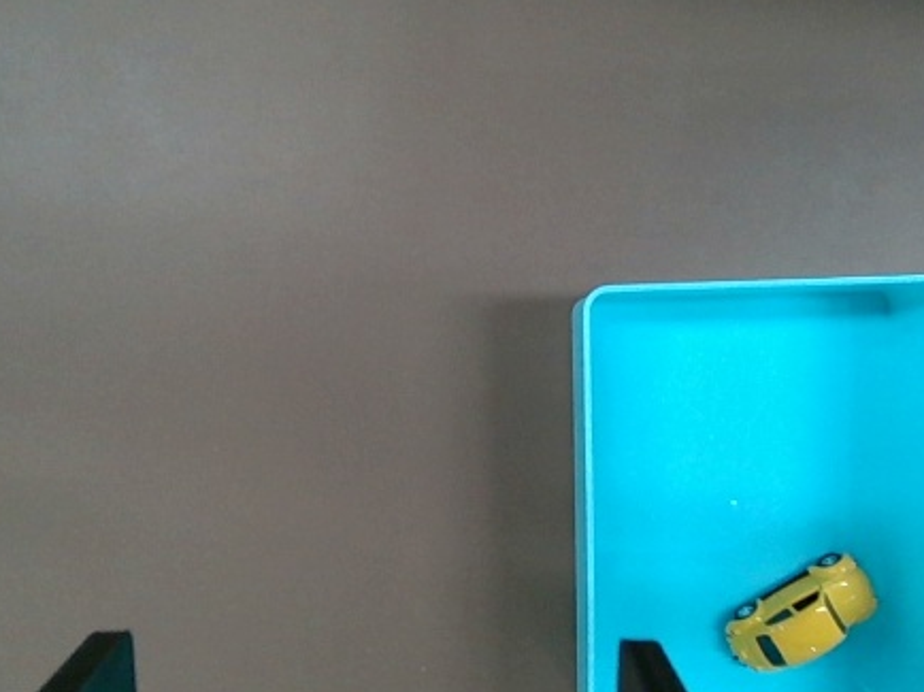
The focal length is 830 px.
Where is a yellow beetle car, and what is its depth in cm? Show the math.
Position in the image: (799, 616)
Edge pixels: (738, 659), (867, 579)
Size in the image = sqrt((867 - 738)^2 + (659 - 579)^2) = 152 px
Physical size ≈ 10.3 cm
Distance from the camera = focal length * physical size / size in the image = 830 * 10.3 / 152 = 56.2 cm
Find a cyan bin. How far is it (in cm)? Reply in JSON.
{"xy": [584, 524], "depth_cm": 50.6}
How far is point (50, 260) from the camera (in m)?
0.571
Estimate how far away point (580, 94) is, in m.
0.560
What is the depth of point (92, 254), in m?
0.571
